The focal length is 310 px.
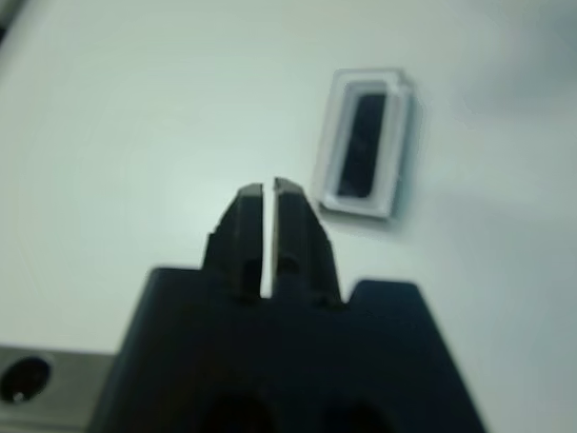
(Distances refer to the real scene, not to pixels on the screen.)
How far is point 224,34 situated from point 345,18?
0.124 m

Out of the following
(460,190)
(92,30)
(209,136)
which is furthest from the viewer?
(92,30)

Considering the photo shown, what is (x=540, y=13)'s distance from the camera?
0.243 m

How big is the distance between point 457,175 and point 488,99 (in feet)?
0.209

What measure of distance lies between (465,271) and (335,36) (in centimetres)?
22.4

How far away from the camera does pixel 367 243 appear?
215mm

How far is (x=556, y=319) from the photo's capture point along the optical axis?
0.180 metres

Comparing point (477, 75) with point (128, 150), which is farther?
point (128, 150)

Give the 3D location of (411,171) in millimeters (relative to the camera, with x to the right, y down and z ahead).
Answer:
(86, -32, 228)

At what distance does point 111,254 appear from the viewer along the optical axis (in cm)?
26.6

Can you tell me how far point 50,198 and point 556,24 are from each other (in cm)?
47.5

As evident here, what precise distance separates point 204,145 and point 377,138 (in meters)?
0.151

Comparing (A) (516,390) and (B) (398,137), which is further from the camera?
(B) (398,137)

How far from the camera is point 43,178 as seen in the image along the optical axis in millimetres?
325

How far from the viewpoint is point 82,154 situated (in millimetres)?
321

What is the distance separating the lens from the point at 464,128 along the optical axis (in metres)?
0.230

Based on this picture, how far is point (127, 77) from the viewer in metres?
0.341

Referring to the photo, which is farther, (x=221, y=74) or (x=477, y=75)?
(x=221, y=74)

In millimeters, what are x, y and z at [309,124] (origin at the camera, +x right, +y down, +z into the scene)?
(17, -77, 261)

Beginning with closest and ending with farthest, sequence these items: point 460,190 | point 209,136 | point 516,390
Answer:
point 516,390, point 460,190, point 209,136

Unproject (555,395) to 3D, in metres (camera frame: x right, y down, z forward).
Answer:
(0.138, 0.093, 0.167)

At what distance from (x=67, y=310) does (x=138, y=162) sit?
0.148 metres

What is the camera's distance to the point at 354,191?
0.211m
